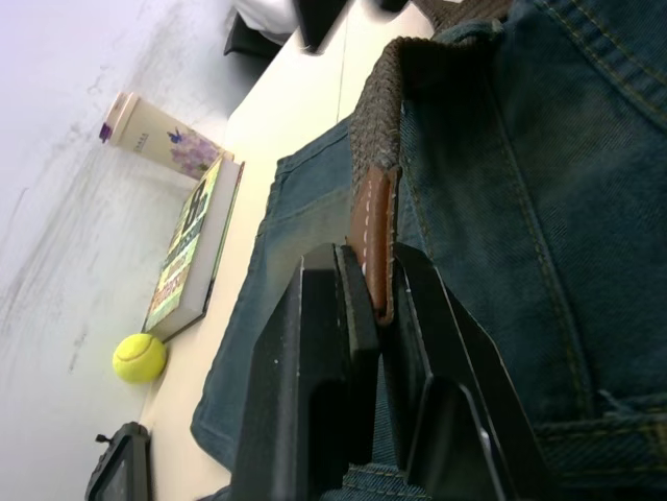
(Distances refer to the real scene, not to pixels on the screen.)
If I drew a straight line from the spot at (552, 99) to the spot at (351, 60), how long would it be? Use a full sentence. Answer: Taking depth into account, the spot at (552, 99) and the spot at (351, 60) are 302 millimetres apart.
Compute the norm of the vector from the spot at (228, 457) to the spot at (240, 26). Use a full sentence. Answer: Measured in 3D, the distance from the spot at (228, 457) to the spot at (240, 26) is 828 millimetres.
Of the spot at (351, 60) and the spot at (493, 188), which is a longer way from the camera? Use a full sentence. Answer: Comparing the spot at (493, 188) and the spot at (351, 60), the more distant object is the spot at (351, 60).
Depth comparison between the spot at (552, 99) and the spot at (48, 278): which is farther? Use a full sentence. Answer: Seen from the camera, of the spot at (552, 99) and the spot at (48, 278) the further one is the spot at (48, 278).
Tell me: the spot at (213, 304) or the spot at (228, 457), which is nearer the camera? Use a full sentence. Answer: Between the spot at (213, 304) and the spot at (228, 457), the one that comes first in depth is the spot at (228, 457).
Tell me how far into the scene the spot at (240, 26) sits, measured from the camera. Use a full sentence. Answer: The spot at (240, 26) has a depth from the camera of 835 millimetres.
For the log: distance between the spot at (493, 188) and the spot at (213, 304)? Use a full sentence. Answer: Taking depth into account, the spot at (493, 188) and the spot at (213, 304) are 364 millimetres apart.
